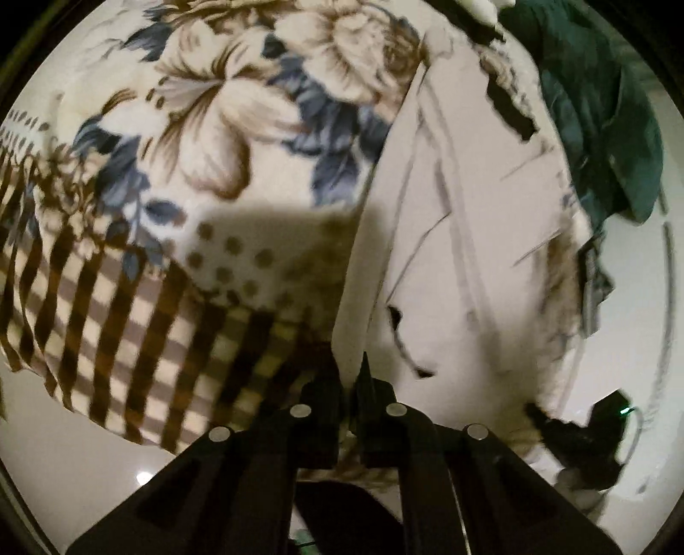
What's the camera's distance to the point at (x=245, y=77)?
0.149 metres
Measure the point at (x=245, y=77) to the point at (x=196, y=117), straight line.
0.053 metres
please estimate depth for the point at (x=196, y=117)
0.141 metres
